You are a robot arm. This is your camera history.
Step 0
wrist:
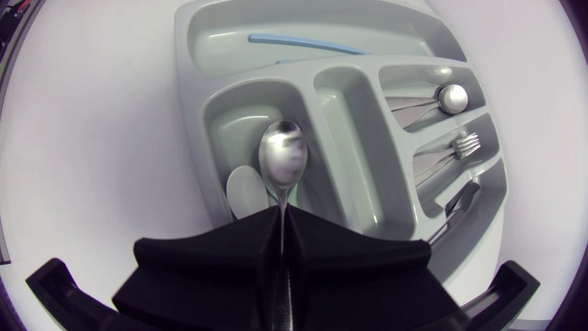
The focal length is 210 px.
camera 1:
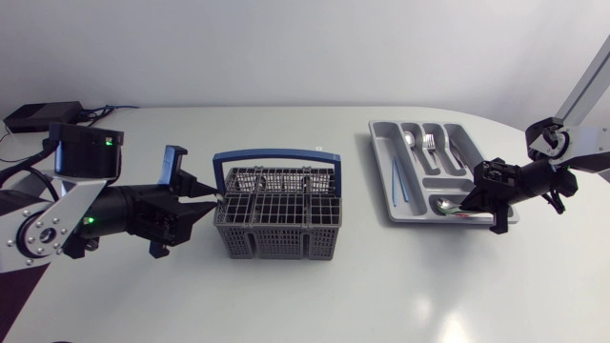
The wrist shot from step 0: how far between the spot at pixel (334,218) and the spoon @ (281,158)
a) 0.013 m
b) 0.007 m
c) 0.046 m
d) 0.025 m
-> c
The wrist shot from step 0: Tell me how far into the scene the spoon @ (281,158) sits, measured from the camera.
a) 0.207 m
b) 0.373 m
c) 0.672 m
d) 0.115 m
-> d
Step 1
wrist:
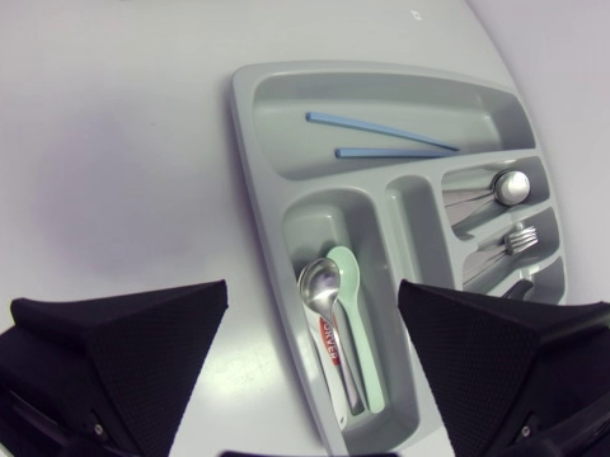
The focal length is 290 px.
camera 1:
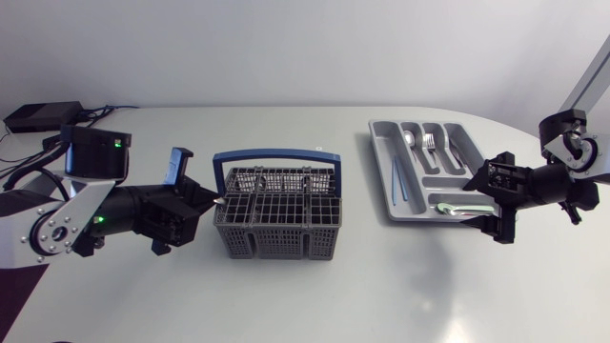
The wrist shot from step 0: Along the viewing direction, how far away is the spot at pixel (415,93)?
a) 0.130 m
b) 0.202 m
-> b
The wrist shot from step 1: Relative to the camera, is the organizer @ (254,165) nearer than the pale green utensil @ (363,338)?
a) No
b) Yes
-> b
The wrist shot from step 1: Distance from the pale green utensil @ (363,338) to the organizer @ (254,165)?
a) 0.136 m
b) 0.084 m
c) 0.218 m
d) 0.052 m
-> a
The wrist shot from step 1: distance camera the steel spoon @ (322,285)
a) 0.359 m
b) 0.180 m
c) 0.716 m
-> b
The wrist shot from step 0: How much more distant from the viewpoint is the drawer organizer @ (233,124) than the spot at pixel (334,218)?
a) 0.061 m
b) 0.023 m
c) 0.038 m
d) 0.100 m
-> b
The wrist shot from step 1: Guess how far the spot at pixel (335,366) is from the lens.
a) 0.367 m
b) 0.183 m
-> b
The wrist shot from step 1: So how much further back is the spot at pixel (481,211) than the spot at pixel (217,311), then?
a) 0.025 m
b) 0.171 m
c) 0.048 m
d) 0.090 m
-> b
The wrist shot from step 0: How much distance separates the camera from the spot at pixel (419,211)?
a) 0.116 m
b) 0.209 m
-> a
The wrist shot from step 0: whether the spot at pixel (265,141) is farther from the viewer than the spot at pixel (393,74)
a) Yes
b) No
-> b
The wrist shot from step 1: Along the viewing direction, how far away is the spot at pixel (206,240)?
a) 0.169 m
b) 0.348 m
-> a
